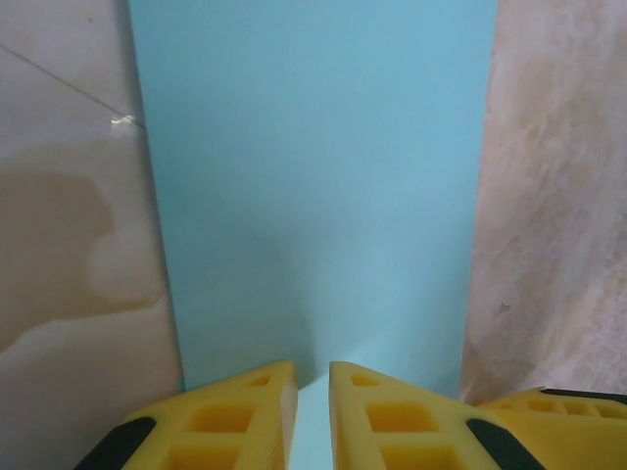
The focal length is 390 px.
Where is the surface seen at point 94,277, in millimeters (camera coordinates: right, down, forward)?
(-34, 6, 61)

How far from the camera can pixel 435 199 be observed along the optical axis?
10.9 centimetres

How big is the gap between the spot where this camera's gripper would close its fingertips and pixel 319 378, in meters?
0.006

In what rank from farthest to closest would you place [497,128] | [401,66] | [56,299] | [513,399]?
[513,399]
[497,128]
[401,66]
[56,299]

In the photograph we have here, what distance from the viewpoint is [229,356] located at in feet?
0.264

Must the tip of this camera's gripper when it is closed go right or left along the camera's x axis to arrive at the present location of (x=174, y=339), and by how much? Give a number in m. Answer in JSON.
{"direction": "left", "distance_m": 0.026}

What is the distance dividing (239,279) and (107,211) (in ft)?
0.091

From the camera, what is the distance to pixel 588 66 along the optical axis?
0.474 ft

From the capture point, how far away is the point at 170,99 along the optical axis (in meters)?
0.061

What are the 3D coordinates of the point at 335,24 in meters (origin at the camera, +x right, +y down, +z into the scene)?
(0.005, -0.041, 0.074)

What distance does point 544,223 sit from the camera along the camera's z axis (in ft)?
0.519

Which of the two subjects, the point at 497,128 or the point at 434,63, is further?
the point at 497,128

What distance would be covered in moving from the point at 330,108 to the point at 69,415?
0.244ft

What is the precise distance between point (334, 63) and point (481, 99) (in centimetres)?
5.5

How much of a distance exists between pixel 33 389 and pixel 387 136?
0.277 ft

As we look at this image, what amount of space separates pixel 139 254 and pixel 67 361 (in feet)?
0.068

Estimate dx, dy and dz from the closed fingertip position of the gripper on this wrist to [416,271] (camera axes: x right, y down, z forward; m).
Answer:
(0.031, -0.024, 0.019)

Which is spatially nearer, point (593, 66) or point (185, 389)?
point (185, 389)

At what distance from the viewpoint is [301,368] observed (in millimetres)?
94

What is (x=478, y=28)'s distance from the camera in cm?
10.0

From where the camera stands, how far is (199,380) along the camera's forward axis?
7.7cm

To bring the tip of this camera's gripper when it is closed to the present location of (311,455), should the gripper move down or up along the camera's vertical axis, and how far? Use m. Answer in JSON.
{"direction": "down", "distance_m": 0.025}

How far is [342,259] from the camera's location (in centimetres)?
9.3

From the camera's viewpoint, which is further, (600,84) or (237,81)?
(600,84)

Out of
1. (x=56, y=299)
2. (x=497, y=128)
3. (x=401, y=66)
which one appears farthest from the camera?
(x=497, y=128)

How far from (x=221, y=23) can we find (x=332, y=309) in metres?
0.065

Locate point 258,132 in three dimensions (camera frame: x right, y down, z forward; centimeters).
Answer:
(-0.9, -2.0, 7.1)
